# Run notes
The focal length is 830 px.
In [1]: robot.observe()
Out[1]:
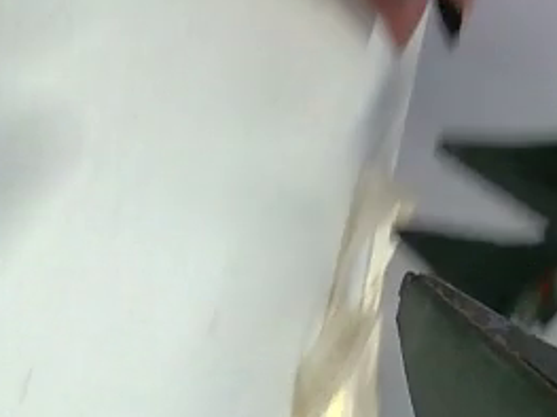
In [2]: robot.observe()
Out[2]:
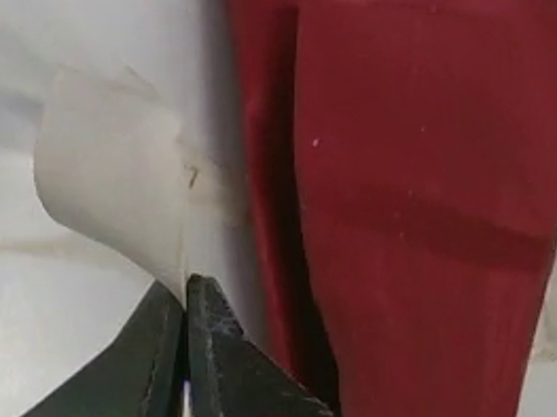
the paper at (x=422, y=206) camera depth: 41 centimeters
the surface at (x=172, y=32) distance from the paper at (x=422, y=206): 14 centimeters
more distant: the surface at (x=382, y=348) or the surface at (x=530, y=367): the surface at (x=530, y=367)
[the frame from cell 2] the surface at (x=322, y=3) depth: 37 centimeters
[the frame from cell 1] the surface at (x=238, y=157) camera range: 29 centimeters
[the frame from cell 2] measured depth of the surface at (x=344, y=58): 38 centimeters
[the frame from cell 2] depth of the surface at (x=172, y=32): 38 centimeters
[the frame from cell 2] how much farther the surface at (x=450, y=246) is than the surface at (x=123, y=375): 33 centimeters
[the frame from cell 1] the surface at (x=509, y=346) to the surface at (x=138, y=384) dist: 17 centimeters
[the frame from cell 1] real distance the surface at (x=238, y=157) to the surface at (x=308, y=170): 9 centimeters
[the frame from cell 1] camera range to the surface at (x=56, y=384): 21 centimeters
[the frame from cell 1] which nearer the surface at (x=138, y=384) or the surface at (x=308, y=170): the surface at (x=138, y=384)
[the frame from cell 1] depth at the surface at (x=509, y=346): 11 centimeters
